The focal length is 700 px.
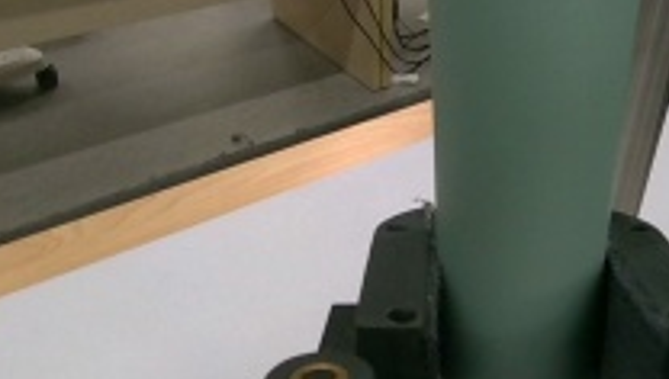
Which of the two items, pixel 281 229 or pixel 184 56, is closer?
pixel 281 229

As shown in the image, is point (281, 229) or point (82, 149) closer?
point (281, 229)

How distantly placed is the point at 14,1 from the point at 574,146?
146.7 cm

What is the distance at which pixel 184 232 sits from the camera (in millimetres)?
492

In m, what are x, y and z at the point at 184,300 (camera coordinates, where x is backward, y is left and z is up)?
(-0.440, 0.090, -0.069)

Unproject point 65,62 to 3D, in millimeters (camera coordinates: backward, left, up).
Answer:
(-2072, 733, 348)

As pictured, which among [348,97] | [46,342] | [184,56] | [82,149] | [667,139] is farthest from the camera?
[184,56]

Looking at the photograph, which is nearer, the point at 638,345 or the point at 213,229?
the point at 638,345

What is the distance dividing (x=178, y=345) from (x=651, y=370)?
368 mm

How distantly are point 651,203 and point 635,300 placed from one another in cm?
46.6

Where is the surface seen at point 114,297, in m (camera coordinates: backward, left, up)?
(-0.446, 0.133, -0.067)

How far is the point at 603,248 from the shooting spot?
0.280 feet

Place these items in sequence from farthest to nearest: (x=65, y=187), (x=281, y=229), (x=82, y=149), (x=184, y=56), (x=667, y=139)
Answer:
(x=184, y=56) → (x=82, y=149) → (x=65, y=187) → (x=667, y=139) → (x=281, y=229)

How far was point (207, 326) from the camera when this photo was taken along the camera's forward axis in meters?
0.423

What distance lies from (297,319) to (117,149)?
4.525 ft

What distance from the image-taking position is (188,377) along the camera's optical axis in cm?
39.3

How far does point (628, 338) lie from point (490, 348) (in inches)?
0.69

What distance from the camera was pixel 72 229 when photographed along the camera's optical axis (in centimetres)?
52.4

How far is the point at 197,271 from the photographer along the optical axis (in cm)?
46.0

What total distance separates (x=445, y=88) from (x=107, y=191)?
62.15 inches

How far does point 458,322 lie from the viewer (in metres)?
0.090

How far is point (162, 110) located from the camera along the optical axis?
1847mm

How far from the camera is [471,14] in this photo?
73 mm
